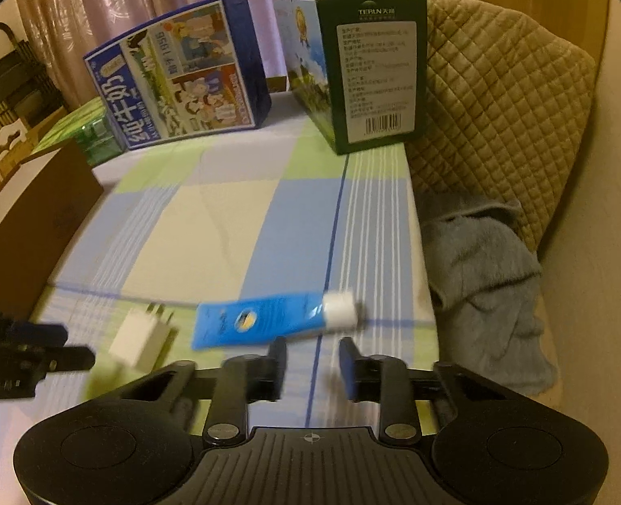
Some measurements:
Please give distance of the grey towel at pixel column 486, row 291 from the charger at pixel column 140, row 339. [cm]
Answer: roughly 52.9cm
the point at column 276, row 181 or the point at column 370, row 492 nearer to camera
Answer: the point at column 370, row 492
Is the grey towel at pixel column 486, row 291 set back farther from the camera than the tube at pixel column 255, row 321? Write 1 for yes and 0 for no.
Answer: 1
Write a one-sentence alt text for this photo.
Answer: A black robotic gripper faces a blue tube with a white cap on a checked tablecloth, with boxes behind it and a grey towel on a chair to the right.
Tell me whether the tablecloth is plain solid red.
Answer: No, the tablecloth has a checked pattern in blue, green and cream.
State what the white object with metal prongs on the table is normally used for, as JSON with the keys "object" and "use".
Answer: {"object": "white plug adapter", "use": "plugging into a power outlet to charge or power devices"}
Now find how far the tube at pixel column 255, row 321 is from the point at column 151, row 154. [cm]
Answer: roughly 40.2cm
